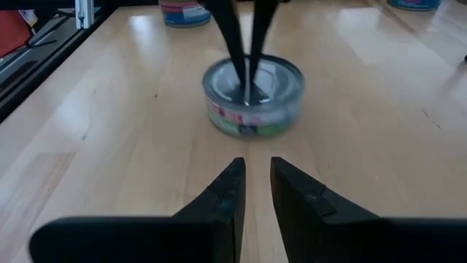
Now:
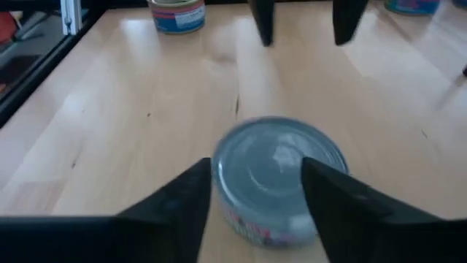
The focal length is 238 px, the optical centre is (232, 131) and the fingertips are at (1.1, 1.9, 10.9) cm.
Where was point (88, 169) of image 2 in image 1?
[98, 142]
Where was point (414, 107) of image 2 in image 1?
[417, 91]
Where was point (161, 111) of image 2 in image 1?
[167, 92]
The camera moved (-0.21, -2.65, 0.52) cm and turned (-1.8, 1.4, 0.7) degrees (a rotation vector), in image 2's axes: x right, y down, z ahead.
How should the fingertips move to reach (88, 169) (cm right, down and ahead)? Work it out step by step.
Same point in image 1: (98, 142)
Lens distortion: small
With the camera's turn undone = (98, 142) rotated by (1.8, -1.4, -0.7) degrees = (90, 136)
Parallax in y = 136 - 169 = -33 px
Pixels from centre = 136 - 131 = 5 px
Depth = (focal length × move down - pixels from centre × move ahead) / parallax = (238 × (-2.65) - 5 × 0.52) / (-33) = (-630.7 - 2.6) / (-33) = -633.3 / (-33) = 19.2 cm
Right of the camera ≈ -11.7 cm
Down from the camera ≈ 3.2 cm
From the fingertips = (right, down, depth) - fingertips = (-11.7, 3.2, 19.2) - (1.1, 1.9, 10.9) = (-12.8, 1.3, 8.3) cm
Would closing now pinch that exact spot? no
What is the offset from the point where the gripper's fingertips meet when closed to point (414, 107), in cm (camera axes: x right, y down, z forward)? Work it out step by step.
Same point in image 1: (417, 91)
Lens distortion: small
With the camera's turn undone = (417, 91) rotated by (1.8, -1.4, -0.7) degrees = (408, 82)
Parallax in y = 82 - 107 = -25 px
Pixels from centre = 82 - 131 = -49 px
Depth = (focal length × move down - pixels from centre × move ahead) / parallax = (238 × (-2.65) - (-49) × 0.52) / (-25) = (-630.7 - (-25.48)) / (-25) = -605.22 / (-25) = 24.2 cm
Right of the camera ≈ 18.9 cm
Down from the camera ≈ -2.4 cm
From the fingertips = (right, down, depth) - fingertips = (18.9, -2.4, 24.2) - (1.1, 1.9, 10.9) = (17.8, -4.3, 13.3) cm
Would closing now pinch that exact spot? no
